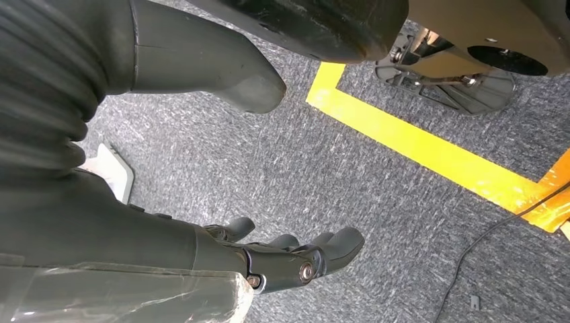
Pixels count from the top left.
Does the surface at (453,31) or the surface at (361,83) sit farther from the camera?
Answer:
That's the surface at (361,83).
What's the range from the camera to the surface at (517,245)?
Answer:
It's about 20.8 in away.
Estimate the distance between the camera and the surface at (532,15).
Answer:
Estimated at 5.0 in.
the depth at the surface at (240,194)?
Answer:
I'd estimate 36.9 in.
Give me the depth of the surface at (421,258).
Answer:
Roughly 24.8 in.
does the surface at (210,118) sit further than 50 in away from the lens
Reply YES or NO.
Answer:
NO
I'd like to know the distance between the surface at (210,118) and the surface at (421,258).
Answer:
My estimate is 29.5 in.
